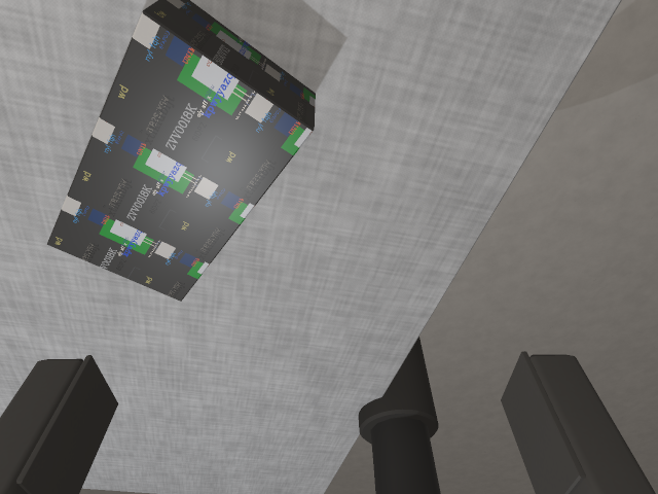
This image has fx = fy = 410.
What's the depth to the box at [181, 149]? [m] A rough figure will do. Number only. 0.21
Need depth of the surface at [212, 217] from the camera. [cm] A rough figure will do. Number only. 23
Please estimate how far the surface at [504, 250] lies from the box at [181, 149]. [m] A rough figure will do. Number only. 1.48
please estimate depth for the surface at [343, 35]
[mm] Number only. 219
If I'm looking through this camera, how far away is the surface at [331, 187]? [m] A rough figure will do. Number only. 0.28
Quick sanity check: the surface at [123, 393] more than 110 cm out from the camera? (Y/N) N
